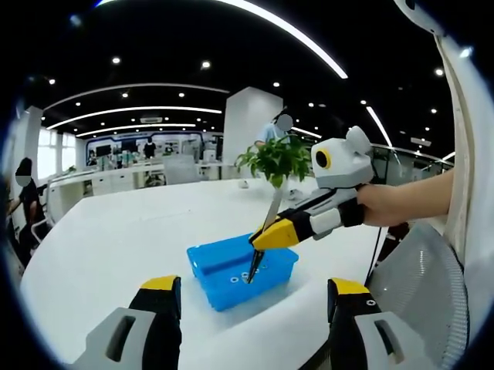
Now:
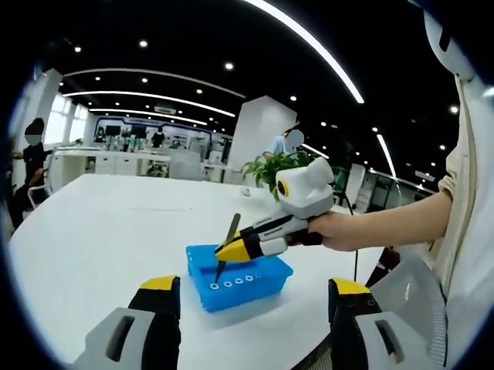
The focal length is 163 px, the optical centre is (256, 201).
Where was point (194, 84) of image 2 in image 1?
[175, 89]
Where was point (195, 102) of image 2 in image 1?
[180, 106]
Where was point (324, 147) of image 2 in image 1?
[316, 127]
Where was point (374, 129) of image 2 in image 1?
[363, 101]
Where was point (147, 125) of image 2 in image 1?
[137, 138]
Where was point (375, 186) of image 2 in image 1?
[373, 159]
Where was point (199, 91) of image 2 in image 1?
[181, 94]
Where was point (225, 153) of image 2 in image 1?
[218, 150]
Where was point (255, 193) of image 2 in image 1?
[252, 183]
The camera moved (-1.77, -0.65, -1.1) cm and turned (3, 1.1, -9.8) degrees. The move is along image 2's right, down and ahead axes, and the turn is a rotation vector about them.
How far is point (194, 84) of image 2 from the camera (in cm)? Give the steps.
Match in image 1: (175, 89)
Lens distortion: too large to triangulate
Estimated depth ≈ 311.4 cm
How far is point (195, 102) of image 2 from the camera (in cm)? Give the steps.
Match in image 1: (180, 106)
Lens distortion: too large to triangulate
Estimated depth ≈ 405.3 cm
